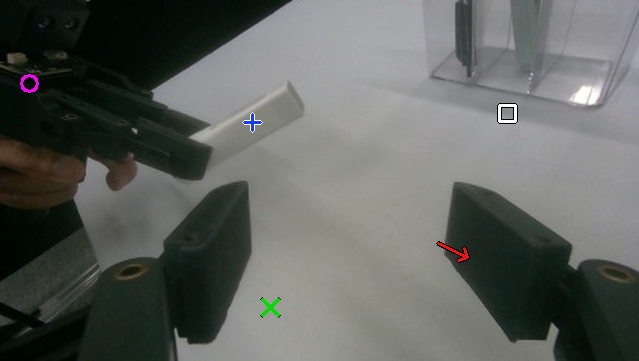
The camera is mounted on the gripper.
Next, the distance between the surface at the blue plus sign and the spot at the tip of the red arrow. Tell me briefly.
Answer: 138 mm or so.
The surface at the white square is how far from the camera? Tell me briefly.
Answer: Around 233 mm.
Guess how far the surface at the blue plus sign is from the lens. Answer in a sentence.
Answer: I'd estimate 188 mm.
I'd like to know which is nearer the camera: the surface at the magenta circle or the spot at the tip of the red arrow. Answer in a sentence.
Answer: That's the spot at the tip of the red arrow.
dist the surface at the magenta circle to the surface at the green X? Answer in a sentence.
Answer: I get 175 mm.
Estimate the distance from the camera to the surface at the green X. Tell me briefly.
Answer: Looks like 184 mm.
